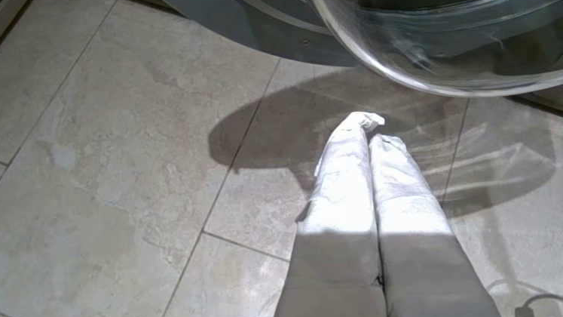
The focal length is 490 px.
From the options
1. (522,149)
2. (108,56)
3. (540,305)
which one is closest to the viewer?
(540,305)

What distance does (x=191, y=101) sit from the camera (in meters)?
0.845

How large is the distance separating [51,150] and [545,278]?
0.794m

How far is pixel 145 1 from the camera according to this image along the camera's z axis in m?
0.939

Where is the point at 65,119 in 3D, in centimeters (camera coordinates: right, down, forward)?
(-35.7, -6.3, 84.3)

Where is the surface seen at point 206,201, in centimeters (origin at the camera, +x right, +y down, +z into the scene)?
(-11.6, 6.8, 76.8)

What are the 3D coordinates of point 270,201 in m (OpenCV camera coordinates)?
(-0.016, 0.068, 0.763)

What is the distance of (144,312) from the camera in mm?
704

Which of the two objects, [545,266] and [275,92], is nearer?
[545,266]

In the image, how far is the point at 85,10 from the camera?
937 millimetres

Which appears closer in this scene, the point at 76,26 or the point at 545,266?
the point at 545,266

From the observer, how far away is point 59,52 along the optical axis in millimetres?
900

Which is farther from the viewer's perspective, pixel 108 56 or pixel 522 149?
pixel 108 56

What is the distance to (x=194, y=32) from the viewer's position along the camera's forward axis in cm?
91.0

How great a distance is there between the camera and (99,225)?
0.762 m

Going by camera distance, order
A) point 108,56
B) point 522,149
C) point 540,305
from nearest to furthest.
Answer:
1. point 540,305
2. point 522,149
3. point 108,56

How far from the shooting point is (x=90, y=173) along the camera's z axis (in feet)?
2.621

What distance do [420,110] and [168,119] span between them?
0.424 meters

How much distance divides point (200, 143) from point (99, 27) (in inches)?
12.23

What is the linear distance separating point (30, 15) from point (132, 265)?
1.712 feet

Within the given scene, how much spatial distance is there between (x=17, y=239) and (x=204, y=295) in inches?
11.76

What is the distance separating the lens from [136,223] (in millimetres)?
759

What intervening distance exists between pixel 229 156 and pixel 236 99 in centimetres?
10.7
